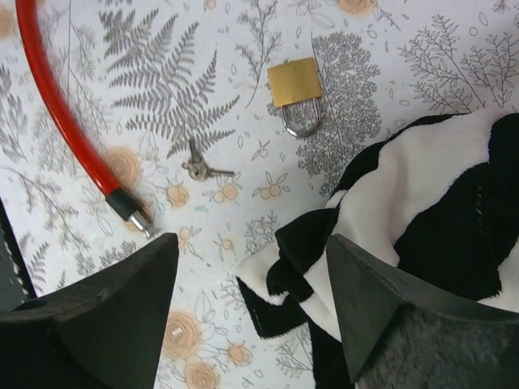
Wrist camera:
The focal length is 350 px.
tool tip to the black-and-white plush cloth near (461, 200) - 11.3 cm
fingertip distance (the brass padlock) - 16.3 cm
